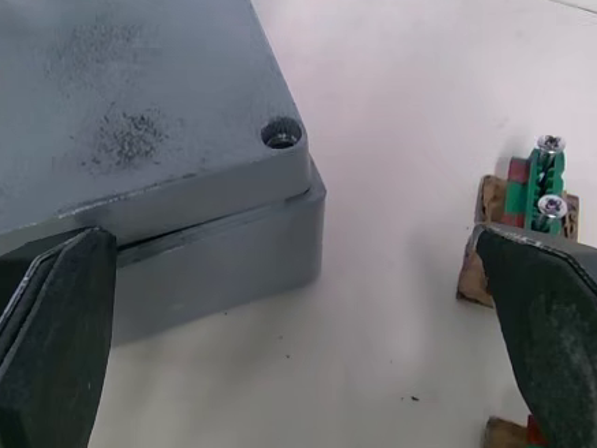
[INFO] proximity winner the surface at (x=181, y=332) vs the smooth grey square lid at (x=115, y=115): smooth grey square lid at (x=115, y=115)
[INFO] the surface at (x=567, y=19) z distance from camera (m): 0.200
[INFO] camera-to-grey square plastic box at (x=224, y=253) distance (m): 0.116
[INFO] the surface at (x=487, y=246) camera range (m): 0.103
[INFO] the surface at (x=105, y=211) compared to the surface at (x=410, y=32), nearer: surface at (x=105, y=211)
[INFO] the surface at (x=398, y=155) depth from viewpoint (m): 0.169
[INFO] the surface at (x=232, y=441) distance from viewpoint (m): 0.125
